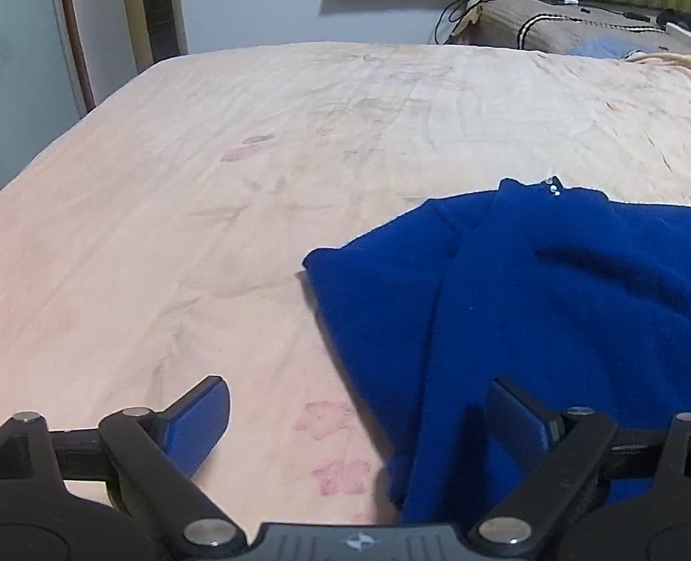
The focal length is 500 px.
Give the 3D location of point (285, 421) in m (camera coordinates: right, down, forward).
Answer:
(-0.024, 0.056, 0.195)

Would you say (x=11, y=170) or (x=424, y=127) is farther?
(x=11, y=170)

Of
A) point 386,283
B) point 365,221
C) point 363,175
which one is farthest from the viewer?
point 363,175

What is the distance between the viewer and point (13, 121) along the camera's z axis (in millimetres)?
930

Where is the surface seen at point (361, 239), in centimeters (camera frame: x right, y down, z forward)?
(0.9, -2.2, 27.6)

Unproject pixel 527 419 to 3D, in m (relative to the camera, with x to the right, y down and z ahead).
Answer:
(0.041, 0.032, 0.108)

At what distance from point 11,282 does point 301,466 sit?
0.221 m

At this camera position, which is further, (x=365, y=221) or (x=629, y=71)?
(x=629, y=71)

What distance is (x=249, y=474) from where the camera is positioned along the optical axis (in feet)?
0.581

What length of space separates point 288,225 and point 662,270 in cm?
20.8

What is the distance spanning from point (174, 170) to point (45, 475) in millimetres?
321

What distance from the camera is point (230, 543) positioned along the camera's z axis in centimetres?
6.1

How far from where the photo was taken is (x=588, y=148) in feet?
1.220

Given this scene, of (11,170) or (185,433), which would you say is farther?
(11,170)

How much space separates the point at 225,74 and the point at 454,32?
0.870 metres

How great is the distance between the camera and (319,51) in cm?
60.0

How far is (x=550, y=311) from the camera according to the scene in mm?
213

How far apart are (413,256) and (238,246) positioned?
3.94 inches

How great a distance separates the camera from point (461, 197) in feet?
1.000

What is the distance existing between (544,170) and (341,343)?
222mm

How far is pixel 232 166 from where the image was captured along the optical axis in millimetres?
361

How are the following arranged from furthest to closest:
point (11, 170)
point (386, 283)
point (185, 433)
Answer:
point (11, 170), point (386, 283), point (185, 433)

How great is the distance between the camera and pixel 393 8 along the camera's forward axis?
1.254 metres
